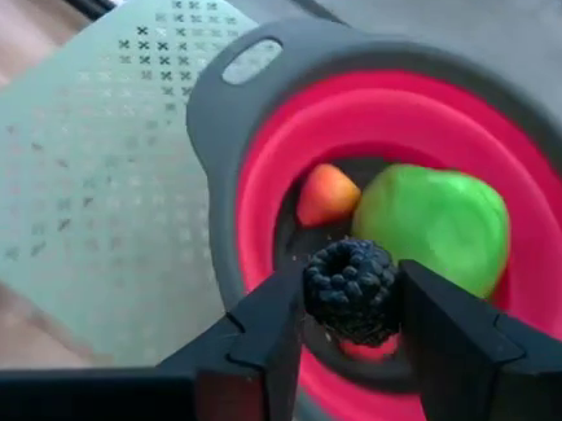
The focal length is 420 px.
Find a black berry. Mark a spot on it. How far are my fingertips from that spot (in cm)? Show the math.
Where the fingertips would meet: pixel (360, 283), depth ≈ 10.9 cm
Black berry: pixel (351, 297), depth ≈ 8.9 cm
Forward = object depth - fingertip depth = 8.9 - 10.9 = -2.0 cm
Right of the fingertips ≈ -0.4 cm
Down from the fingertips ≈ -0.1 cm
Straight-line distance = √(forward² + right² + down²) = √((-2.0)² + (-0.4)² + (-0.1)²) = 2.0 cm
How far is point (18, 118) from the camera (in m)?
0.22
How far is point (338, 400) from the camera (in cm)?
16.2
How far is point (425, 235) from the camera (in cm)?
18.1
